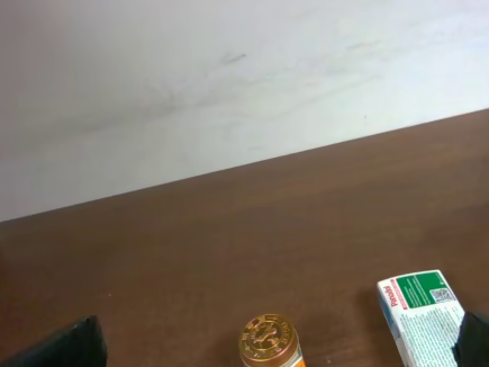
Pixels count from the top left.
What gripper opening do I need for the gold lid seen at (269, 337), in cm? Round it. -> 4 cm
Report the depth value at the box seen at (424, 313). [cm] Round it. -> 26 cm
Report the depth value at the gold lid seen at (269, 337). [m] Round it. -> 0.24 m
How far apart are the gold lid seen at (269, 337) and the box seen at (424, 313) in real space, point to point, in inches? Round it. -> 4 in
